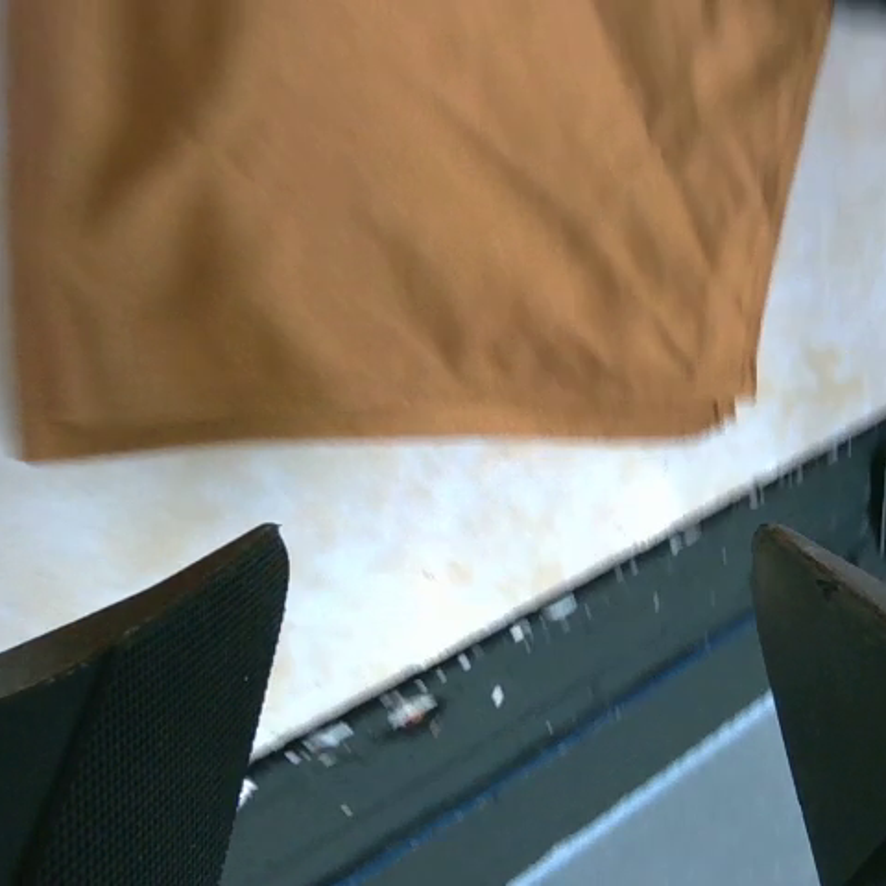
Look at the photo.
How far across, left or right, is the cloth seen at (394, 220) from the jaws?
0.034 m to the left.
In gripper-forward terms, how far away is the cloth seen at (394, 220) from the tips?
0.103 m.
